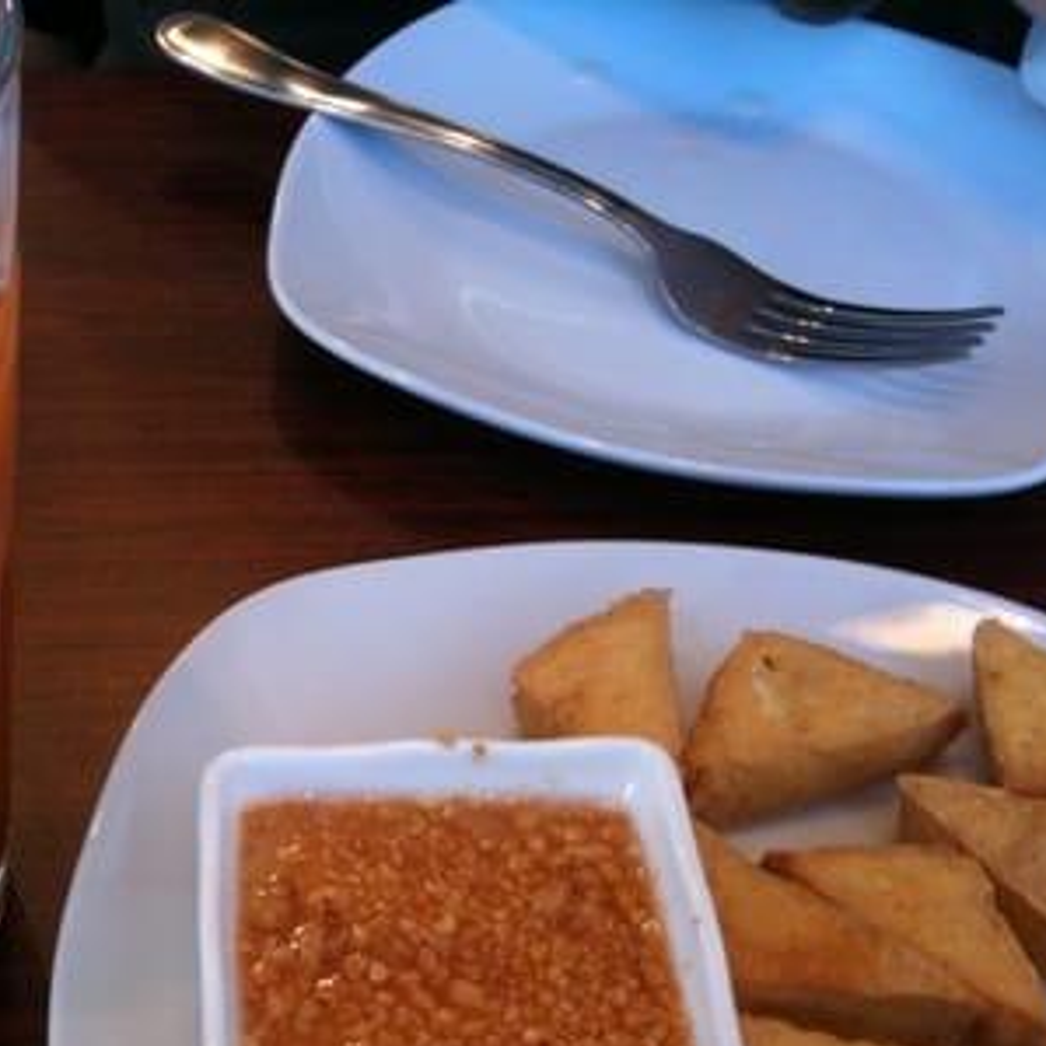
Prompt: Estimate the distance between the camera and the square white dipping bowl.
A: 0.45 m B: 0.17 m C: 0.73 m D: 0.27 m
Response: A: 0.45 m

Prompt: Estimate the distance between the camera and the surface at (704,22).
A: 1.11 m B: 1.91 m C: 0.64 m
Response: C: 0.64 m

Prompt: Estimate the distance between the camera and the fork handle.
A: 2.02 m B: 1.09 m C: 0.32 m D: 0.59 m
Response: D: 0.59 m

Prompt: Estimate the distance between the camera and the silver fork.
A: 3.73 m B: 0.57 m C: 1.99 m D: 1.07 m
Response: B: 0.57 m

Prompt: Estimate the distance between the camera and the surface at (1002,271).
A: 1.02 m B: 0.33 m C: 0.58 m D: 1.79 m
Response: C: 0.58 m

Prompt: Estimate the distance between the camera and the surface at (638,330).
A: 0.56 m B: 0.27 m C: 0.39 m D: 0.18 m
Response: A: 0.56 m

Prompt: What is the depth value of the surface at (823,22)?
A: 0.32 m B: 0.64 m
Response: B: 0.64 m

